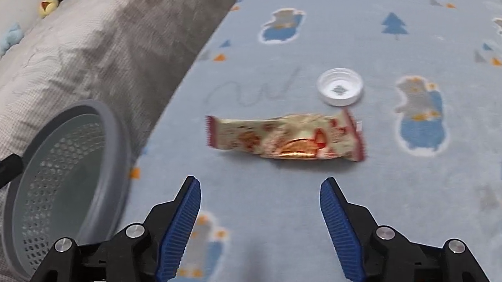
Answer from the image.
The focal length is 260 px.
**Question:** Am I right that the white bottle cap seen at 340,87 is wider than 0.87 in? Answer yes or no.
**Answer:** Yes

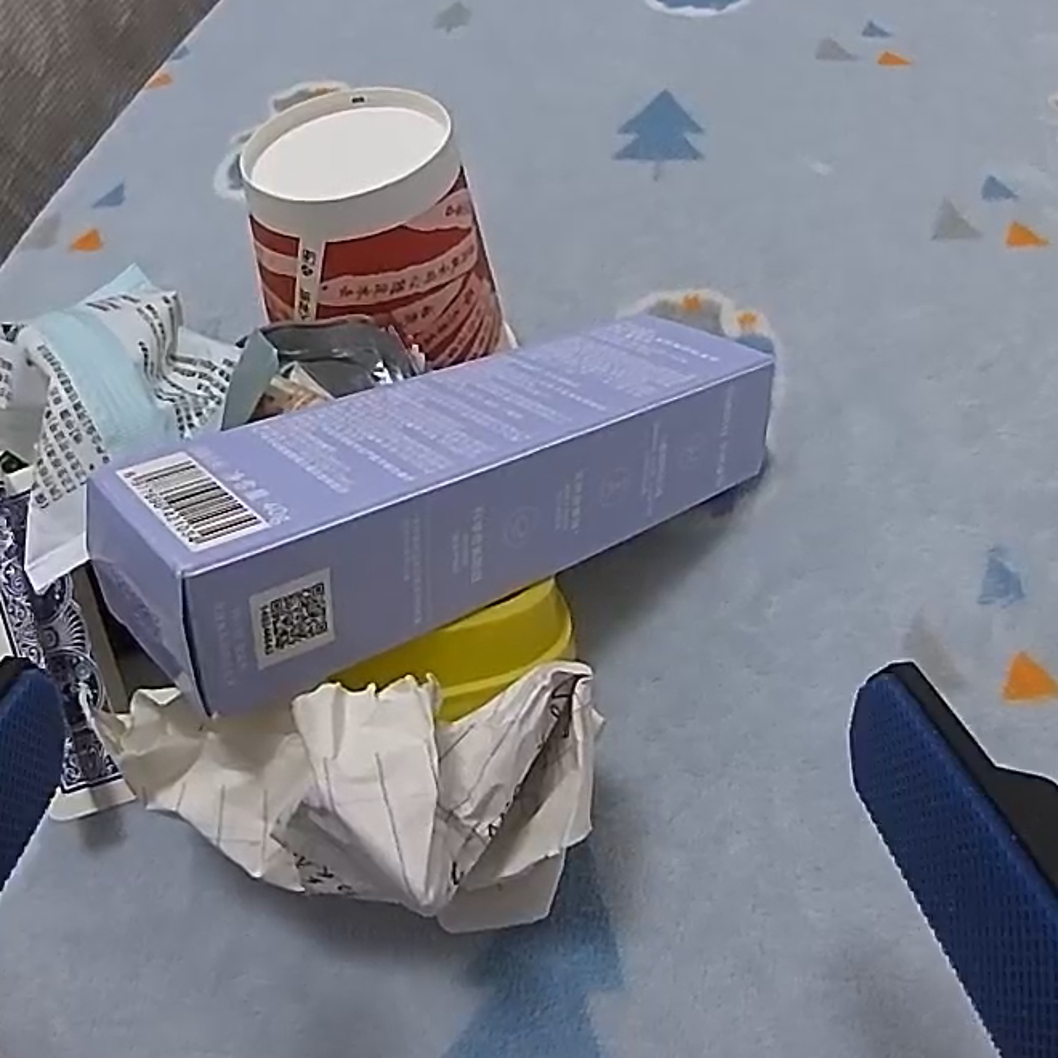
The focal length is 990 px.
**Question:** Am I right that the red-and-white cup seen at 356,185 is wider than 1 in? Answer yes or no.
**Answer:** Yes

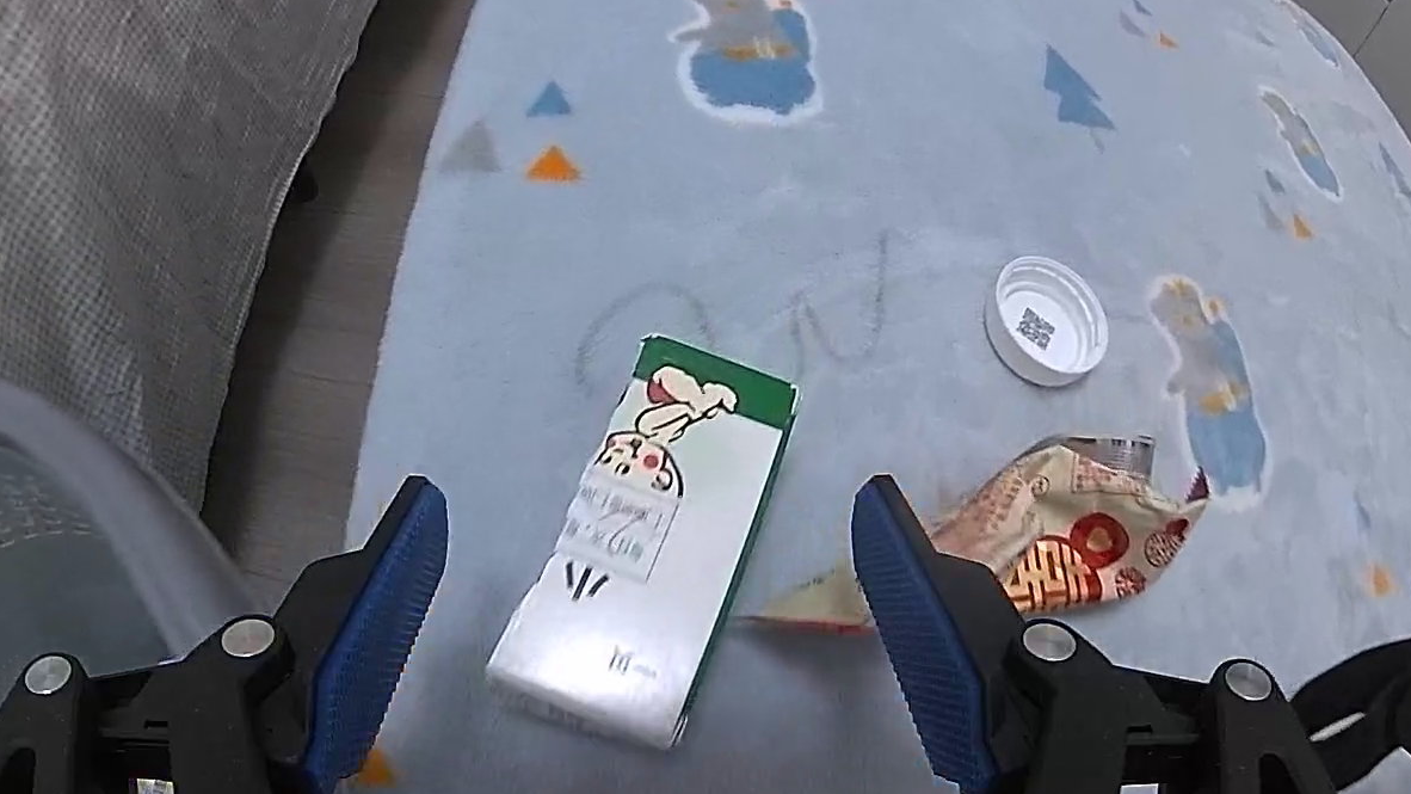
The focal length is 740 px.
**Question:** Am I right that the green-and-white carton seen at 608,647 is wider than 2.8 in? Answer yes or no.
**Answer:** No

